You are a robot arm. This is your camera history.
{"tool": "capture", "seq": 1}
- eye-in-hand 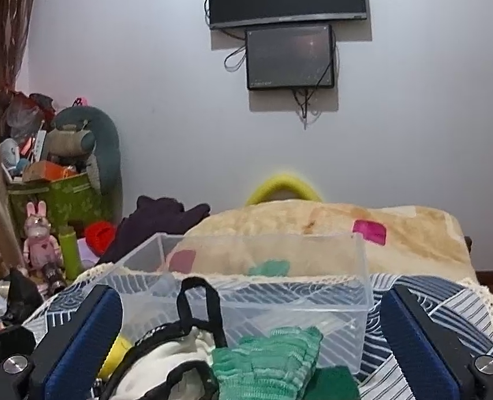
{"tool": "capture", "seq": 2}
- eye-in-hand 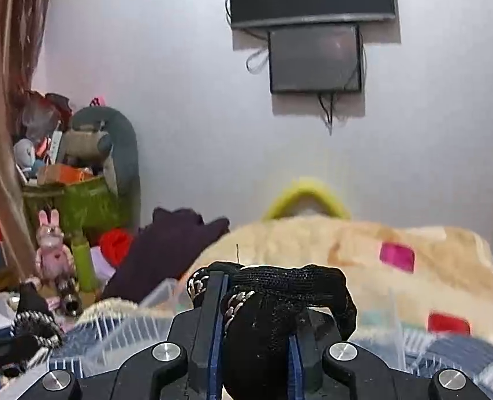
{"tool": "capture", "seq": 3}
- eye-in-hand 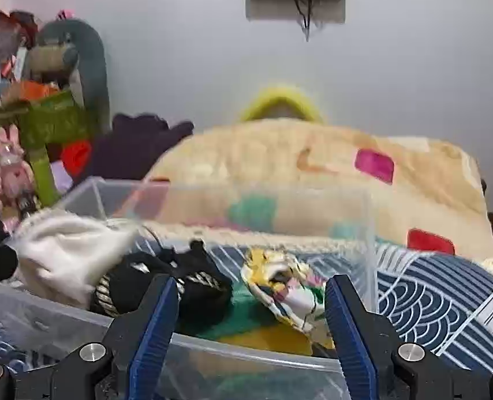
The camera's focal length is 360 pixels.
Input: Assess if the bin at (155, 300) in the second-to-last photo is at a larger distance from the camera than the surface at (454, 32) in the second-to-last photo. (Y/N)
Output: N.
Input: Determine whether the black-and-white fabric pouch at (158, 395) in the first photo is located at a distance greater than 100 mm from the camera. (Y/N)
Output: Y.
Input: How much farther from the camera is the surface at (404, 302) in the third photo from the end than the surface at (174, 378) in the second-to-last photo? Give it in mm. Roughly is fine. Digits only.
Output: 27
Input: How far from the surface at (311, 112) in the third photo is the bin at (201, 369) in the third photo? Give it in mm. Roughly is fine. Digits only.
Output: 1416
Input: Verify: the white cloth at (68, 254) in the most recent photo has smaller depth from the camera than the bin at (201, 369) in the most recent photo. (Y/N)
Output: N.
